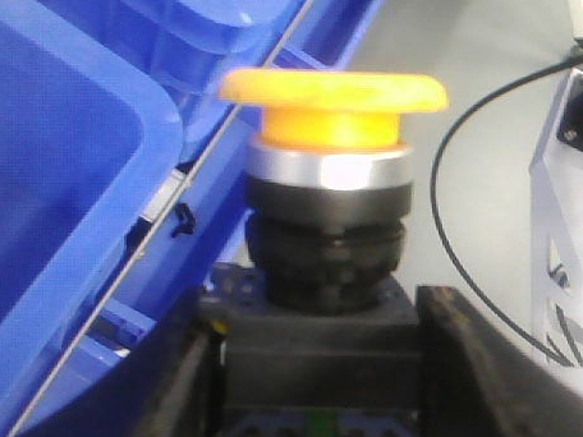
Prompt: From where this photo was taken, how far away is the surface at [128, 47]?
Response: 31.5 cm

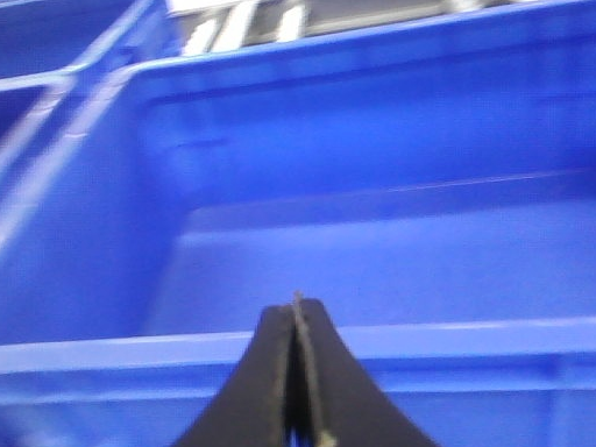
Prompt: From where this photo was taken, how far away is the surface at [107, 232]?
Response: 42.9 cm

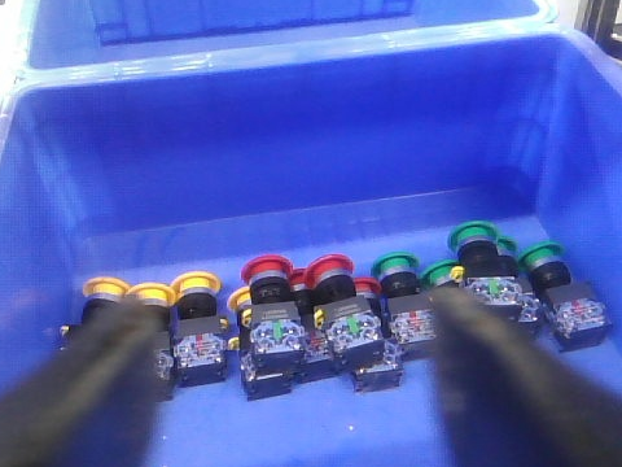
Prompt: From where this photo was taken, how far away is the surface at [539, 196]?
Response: 55.3 cm

